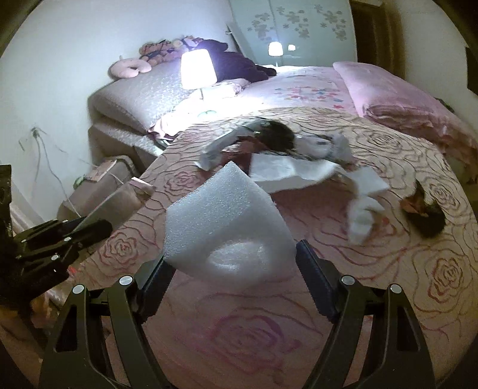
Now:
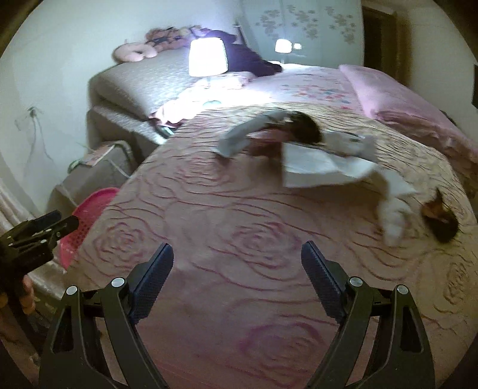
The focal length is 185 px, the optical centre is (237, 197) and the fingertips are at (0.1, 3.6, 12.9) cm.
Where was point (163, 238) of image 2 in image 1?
[153, 244]
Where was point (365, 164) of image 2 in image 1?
[327, 166]
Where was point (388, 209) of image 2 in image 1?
[356, 208]
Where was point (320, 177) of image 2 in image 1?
[280, 183]
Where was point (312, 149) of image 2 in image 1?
[281, 157]
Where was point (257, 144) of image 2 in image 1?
[230, 156]
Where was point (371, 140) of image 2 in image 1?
[344, 140]
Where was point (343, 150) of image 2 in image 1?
[312, 153]
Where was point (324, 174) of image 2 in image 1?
[283, 180]
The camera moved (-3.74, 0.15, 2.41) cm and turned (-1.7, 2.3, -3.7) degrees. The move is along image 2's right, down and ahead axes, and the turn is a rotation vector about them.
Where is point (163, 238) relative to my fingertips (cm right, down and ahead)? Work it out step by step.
Same point in image 1: (153, 244)
Lens distortion: too large to triangulate
Depth ≈ 16.8 cm
Right of the camera ≈ -7.3 cm
Down from the camera ≈ 4.1 cm
Offset = (right, down, depth) − fingertips = (-7.3, 4.1, 16.8) − (0.1, 3.6, 12.9) = (-7.4, 0.5, 3.9) cm
Is that point where the fingertips would close? no
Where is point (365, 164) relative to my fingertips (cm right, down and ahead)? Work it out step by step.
Same point in image 1: (327, 166)
Lens distortion: too large to triangulate
Depth ≈ 14.3 cm
Right of the camera ≈ 12.2 cm
Down from the camera ≈ -3.1 cm
Offset = (right, down, depth) − fingertips = (12.2, -3.1, 14.3) − (0.1, 3.6, 12.9) = (12.1, -6.7, 1.4) cm
Is that point where the fingertips would close? no
